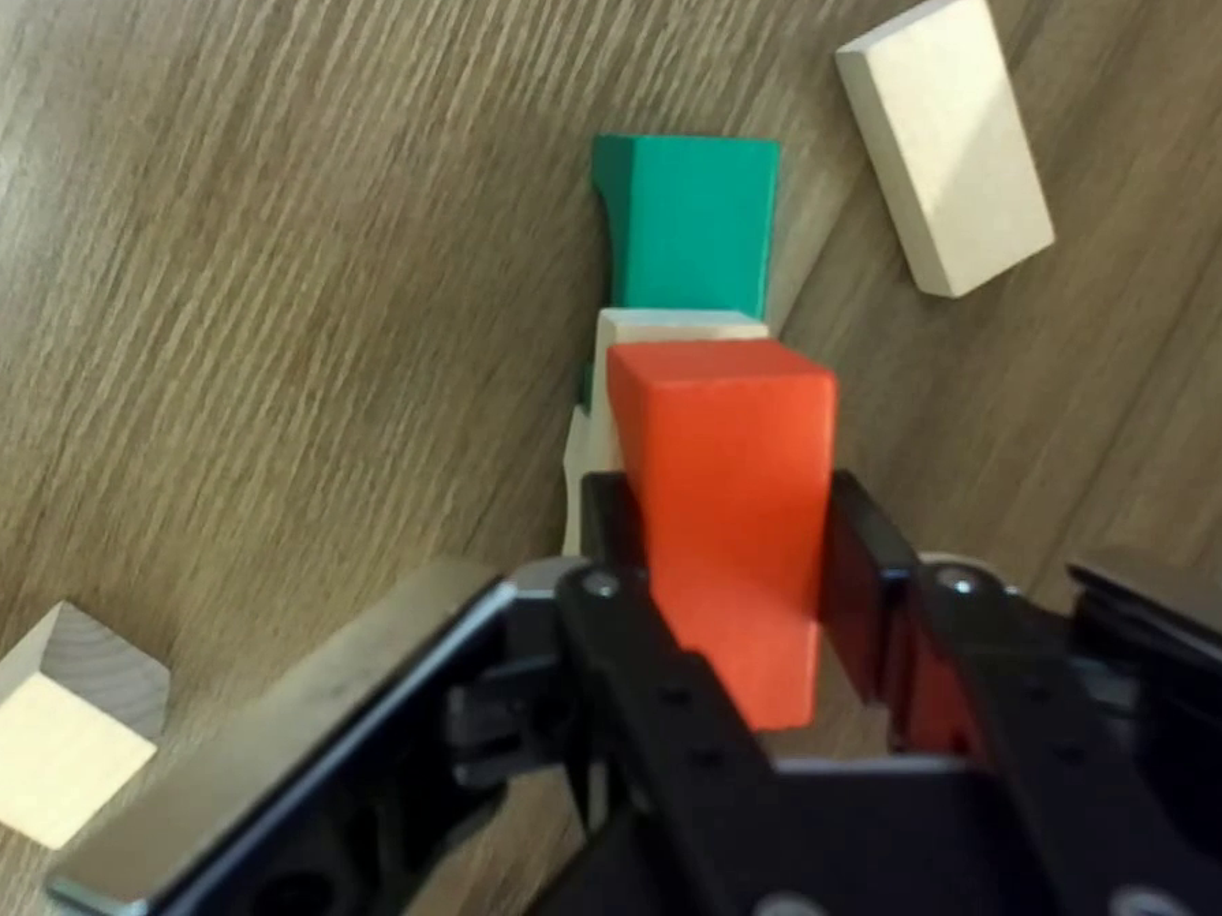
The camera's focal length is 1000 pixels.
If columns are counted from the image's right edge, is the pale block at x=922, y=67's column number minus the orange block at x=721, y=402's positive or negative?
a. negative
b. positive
a
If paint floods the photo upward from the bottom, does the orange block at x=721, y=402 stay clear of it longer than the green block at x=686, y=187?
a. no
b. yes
a
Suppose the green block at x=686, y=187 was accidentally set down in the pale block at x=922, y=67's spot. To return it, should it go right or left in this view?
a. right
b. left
b
